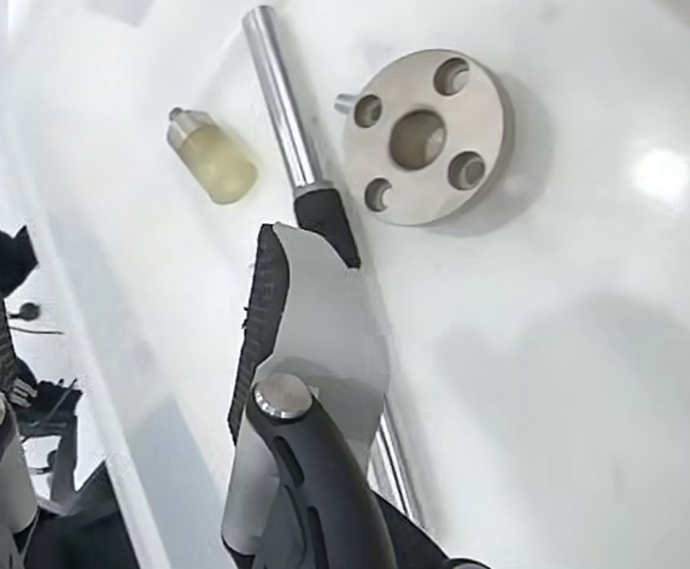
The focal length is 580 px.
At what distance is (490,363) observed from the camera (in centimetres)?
21.3

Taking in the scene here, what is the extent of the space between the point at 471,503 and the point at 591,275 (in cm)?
8.6

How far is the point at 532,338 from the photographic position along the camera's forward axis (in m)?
0.205

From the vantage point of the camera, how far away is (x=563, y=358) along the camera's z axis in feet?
0.657

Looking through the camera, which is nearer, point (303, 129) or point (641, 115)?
point (641, 115)

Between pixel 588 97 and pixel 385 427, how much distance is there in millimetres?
132

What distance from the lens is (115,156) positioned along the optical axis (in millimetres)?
329

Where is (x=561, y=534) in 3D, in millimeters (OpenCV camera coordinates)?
(64, 78, 201)

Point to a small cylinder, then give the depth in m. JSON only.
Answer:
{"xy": [214, 157], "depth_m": 0.267}

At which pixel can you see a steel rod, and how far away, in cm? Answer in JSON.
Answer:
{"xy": [284, 98], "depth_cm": 25.4}

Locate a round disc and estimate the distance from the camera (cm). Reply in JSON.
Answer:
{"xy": [428, 135], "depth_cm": 21.3}

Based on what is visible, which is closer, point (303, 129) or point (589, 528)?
point (589, 528)

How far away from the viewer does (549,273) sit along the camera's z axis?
20.2 centimetres

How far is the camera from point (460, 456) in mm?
219

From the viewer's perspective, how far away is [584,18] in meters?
0.194

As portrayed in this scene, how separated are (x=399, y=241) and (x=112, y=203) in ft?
0.627

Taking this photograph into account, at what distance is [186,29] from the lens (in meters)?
0.296

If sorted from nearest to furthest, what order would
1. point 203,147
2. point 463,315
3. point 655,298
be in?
point 655,298 < point 463,315 < point 203,147

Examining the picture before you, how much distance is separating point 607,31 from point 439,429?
0.455 ft

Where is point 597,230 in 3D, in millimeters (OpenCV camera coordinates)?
(72, -14, 194)
